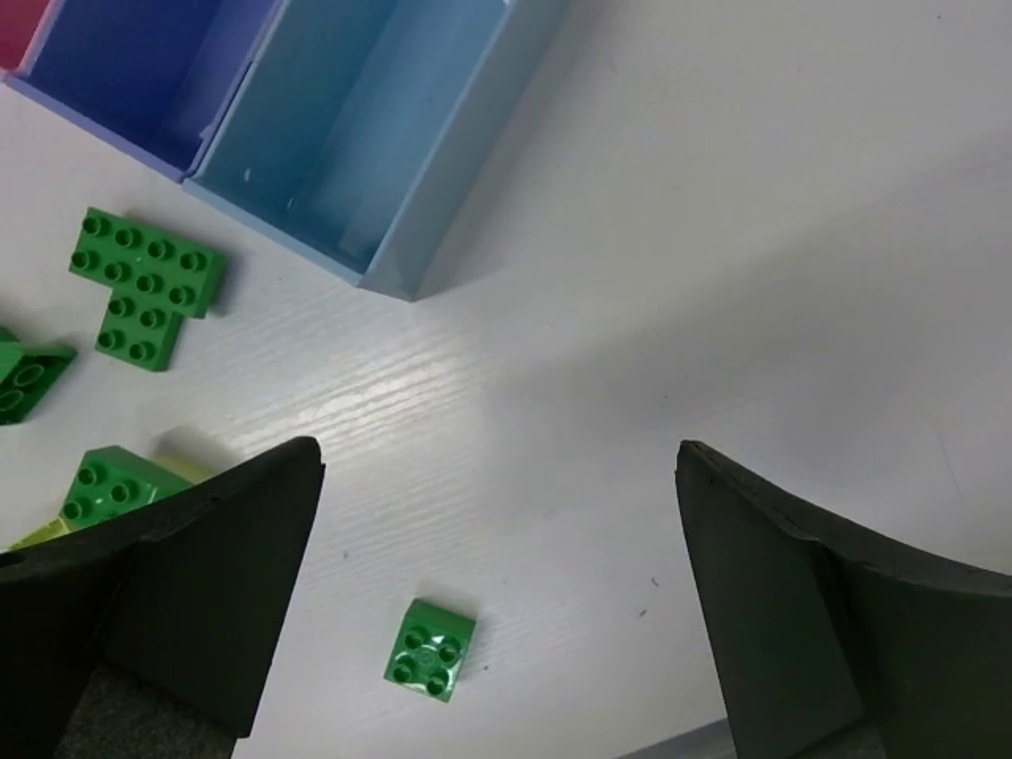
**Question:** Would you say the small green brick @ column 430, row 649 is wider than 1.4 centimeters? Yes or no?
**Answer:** Yes

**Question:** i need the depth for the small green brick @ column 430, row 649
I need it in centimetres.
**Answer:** 27.5

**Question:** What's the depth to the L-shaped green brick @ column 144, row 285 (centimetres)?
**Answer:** 27.7

